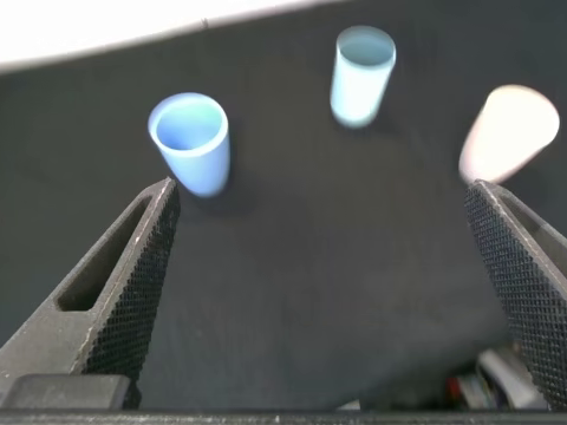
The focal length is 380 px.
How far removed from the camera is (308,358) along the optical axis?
0.385 metres

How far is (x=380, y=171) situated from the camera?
1.611 feet

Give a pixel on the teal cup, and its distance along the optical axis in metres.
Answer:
[362, 74], 0.437 metres

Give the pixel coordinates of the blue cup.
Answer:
(190,142)

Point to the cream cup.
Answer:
[509,133]

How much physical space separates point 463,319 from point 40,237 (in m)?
0.485

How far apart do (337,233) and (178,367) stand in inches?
8.82

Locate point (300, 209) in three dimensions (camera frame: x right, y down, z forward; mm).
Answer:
(21, -4, 466)

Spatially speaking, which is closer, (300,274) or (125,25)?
(300,274)

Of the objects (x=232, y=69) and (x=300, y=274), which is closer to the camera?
(x=300, y=274)

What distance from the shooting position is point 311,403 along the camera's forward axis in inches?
14.40

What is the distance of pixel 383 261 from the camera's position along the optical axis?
435mm

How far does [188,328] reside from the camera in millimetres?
397

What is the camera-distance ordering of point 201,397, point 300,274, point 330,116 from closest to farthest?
point 201,397
point 300,274
point 330,116

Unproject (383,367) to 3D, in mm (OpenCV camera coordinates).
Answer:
(101, 156, 382)

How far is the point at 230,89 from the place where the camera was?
55.1 centimetres

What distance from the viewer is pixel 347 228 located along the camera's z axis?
0.454 m

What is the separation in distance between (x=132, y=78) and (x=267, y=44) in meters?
0.208

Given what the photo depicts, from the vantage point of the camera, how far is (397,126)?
1.719 ft

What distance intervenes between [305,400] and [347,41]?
40.2 cm
